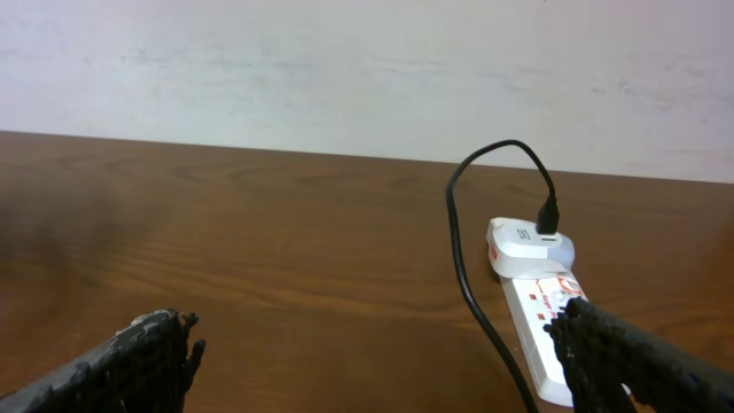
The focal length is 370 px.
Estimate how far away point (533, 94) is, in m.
0.553
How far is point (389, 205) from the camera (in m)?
0.485
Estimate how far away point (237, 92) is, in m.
0.596
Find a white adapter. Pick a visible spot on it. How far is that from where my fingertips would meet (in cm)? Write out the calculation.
Where the fingertips would meet: pixel (362, 341), depth ≈ 9.5 cm
White adapter: pixel (531, 257), depth ≈ 31.8 cm
Ahead = object depth - fingertip depth = 31.8 - 9.5 = 22.3 cm
Right of the fingertips ≈ 14.4 cm
Down from the fingertips ≈ 1.0 cm
Total distance = sqrt(ahead^2 + right^2 + down^2) = sqrt(22.3^2 + 14.4^2 + 1.0^2) = 26.6 cm
